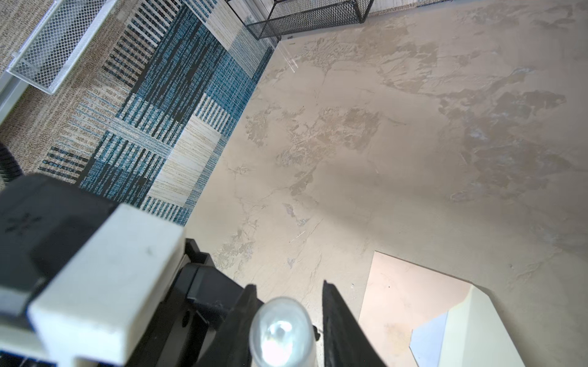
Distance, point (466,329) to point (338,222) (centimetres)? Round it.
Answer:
19 centimetres
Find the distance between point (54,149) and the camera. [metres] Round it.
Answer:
0.44 metres
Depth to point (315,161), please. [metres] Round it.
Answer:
0.43 metres
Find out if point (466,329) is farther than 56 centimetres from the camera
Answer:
nope
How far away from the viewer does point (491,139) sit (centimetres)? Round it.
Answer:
28 centimetres
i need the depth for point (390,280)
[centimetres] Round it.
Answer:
29 centimetres
